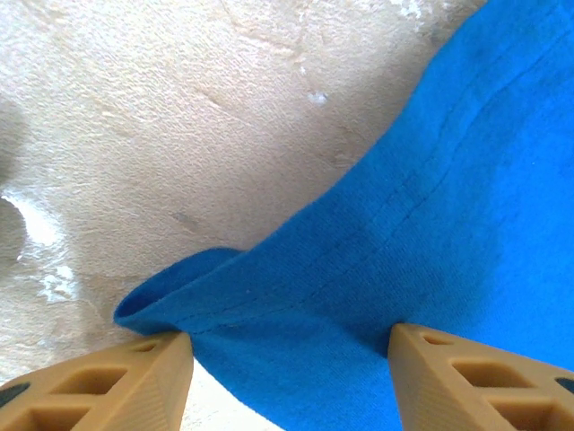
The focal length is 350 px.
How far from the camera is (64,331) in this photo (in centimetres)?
8.4

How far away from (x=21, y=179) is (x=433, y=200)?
0.316ft

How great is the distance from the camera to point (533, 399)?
58mm

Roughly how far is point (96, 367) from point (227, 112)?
0.200ft

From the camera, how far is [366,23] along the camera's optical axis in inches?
3.20

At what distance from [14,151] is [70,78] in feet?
0.061

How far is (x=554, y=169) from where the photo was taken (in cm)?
10.3

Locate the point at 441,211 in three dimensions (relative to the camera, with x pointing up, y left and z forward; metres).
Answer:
(0.000, -0.043, 0.094)

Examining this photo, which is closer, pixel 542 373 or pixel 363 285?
pixel 542 373

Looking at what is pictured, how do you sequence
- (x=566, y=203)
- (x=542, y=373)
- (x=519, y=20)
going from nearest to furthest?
(x=542, y=373) < (x=519, y=20) < (x=566, y=203)

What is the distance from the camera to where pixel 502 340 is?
0.389 feet

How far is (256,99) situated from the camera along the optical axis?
0.261ft

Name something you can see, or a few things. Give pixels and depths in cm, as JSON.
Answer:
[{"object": "t-shirt", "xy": [430, 206], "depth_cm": 9.2}]

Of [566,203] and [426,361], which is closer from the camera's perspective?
[426,361]

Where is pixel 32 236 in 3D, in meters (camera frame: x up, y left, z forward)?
(-0.005, 0.055, 0.075)

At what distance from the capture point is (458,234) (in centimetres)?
9.9

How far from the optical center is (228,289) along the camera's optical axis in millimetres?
85

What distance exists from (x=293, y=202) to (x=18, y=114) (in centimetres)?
6.1
